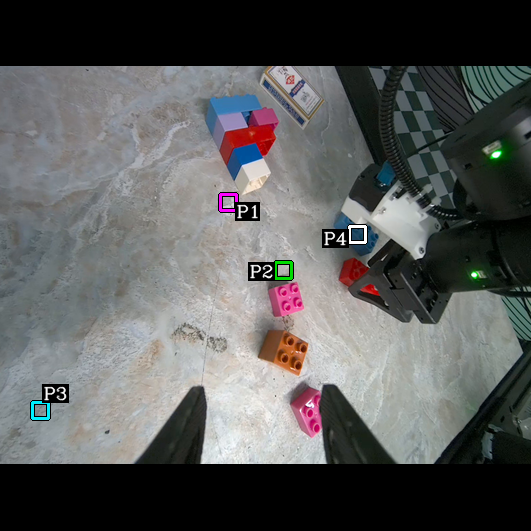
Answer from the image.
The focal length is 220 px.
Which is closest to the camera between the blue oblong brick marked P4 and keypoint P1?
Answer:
Depth-wise, of the blue oblong brick marked P4 and keypoint P1, the nearer is keypoint P1.
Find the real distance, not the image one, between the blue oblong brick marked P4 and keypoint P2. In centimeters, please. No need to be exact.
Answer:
From the blue oblong brick marked P4 to keypoint P2 it is 12 centimeters.
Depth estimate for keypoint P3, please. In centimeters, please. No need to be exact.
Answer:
From where the picture was taken, keypoint P3 is about 17 centimeters away.
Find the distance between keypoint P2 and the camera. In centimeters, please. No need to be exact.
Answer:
Looking through the camera, keypoint P2 is about 28 centimeters away.
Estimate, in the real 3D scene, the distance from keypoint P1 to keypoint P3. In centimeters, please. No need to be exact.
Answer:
The distance from keypoint P1 to keypoint P3 is 24 centimeters.
